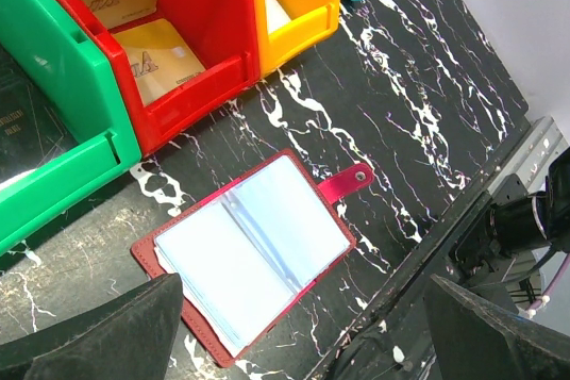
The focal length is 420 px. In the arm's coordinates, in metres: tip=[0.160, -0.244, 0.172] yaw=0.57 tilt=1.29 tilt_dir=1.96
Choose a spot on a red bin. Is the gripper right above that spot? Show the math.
Red bin: at (211, 7)
Where the gripper would land: (173, 332)
Offset right in the picture ≈ -0.017 m, ignoring height (the point only appears right of the landing spot because of the viewpoint)
Offset up in the picture ≈ 0.224 m
Picture right, in the arm's axes = (cos(yaw), sin(yaw)) = (cos(0.57), sin(0.57)) = (0.842, 0.540)
Picture up, in the arm's axes = (-sin(yaw), cos(yaw)) = (-0.540, 0.842)
Move = offset right × picture right + offset up × picture up = -0.017 × (0.842, 0.540) + 0.224 × (-0.540, 0.842) = (-0.135, 0.179) m
Target = tip + move = (0.160, -0.244) + (-0.135, 0.179) = (0.025, -0.065) m
Length of the move = √((-0.135)² + 0.179²) = 0.224 m
Lined up (within 0.02 m)? 0.224 ≥ 0.02, so no
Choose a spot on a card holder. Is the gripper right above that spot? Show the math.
Card holder: at (354, 180)
Where the gripper would land: (173, 332)
Offset right in the picture ≈ 0.146 m
Offset up in the picture ≈ 0.150 m
Picture right, in the arm's axes = (cos(yaw), sin(yaw)) = (cos(0.57), sin(0.57)) = (0.842, 0.540)
Picture up, in the arm's axes = (-sin(yaw), cos(yaw)) = (-0.540, 0.842)
Move = offset right × picture right + offset up × picture up = 0.146 × (0.842, 0.540) + 0.150 × (-0.540, 0.842) = (0.042, 0.205) m
Target = tip + move = (0.160, -0.244) + (0.042, 0.205) = (0.202, -0.039) m
Length of the move = √(0.042² + 0.205²) = 0.209 m
Lined up (within 0.02 m)? 0.209 ≥ 0.02, so no
